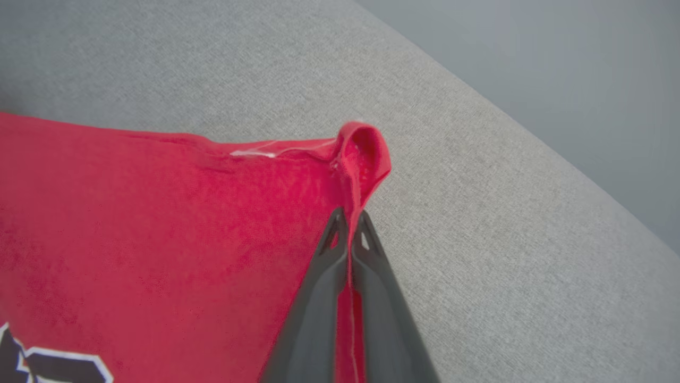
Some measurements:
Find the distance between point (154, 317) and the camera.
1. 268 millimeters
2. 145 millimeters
2.
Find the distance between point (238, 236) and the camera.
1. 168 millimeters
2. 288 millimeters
1.
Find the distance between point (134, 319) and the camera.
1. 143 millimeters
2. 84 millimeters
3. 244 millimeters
1.
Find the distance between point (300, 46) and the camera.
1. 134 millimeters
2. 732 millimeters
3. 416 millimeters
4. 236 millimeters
4.
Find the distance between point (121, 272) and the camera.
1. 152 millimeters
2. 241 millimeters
1.
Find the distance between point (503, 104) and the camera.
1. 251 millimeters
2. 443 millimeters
2.
